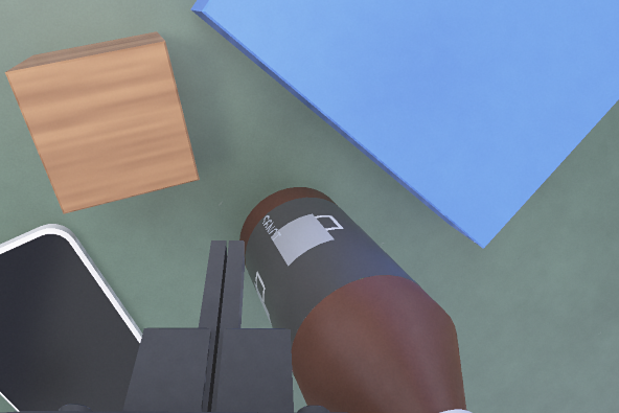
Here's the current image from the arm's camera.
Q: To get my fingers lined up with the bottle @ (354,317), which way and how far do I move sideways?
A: right by 1.5 inches
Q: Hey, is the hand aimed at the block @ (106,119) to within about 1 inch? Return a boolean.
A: false
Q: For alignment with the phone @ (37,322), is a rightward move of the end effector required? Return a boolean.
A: false
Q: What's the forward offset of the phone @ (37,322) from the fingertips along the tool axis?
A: 2.2 inches
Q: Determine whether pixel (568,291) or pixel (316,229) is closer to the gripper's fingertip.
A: pixel (316,229)
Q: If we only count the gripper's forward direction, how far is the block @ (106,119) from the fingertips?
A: 2.1 inches
